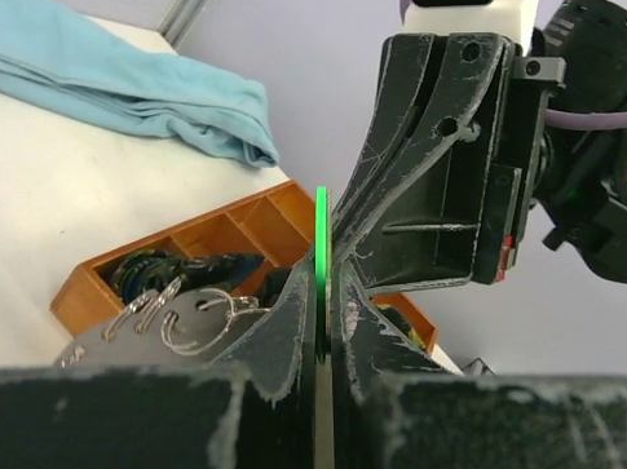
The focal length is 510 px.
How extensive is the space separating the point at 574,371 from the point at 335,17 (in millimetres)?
613

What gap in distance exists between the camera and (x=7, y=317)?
33.0 centimetres

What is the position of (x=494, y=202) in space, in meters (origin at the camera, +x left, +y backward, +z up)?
(-0.074, -0.202, 0.013)

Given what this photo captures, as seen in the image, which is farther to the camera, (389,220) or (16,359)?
(16,359)

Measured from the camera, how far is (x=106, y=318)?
33.1 cm

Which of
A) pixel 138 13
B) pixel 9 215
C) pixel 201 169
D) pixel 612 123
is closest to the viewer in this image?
pixel 612 123

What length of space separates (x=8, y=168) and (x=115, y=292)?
165mm

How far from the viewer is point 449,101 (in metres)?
0.19

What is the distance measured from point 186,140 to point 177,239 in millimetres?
211

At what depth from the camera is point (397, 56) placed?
20.9 centimetres

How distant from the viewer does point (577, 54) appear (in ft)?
0.80

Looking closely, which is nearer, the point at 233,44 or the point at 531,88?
the point at 531,88

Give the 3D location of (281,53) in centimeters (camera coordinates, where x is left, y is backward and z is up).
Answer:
(5.1, -78.2, 28.5)

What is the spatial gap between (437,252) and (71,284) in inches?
9.74

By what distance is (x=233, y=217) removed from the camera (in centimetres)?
52.6

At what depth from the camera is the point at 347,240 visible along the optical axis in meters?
0.17

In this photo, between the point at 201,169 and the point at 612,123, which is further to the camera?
the point at 201,169

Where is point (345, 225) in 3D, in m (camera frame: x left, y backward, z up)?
(-0.011, -0.176, 0.003)

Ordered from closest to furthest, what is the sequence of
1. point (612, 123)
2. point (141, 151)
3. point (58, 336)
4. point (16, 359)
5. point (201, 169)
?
point (612, 123), point (16, 359), point (58, 336), point (141, 151), point (201, 169)

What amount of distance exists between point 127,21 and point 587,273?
77.0 centimetres

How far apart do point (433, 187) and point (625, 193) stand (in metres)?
0.13

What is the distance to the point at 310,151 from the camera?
2.606 feet

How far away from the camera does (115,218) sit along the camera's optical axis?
45.5 cm
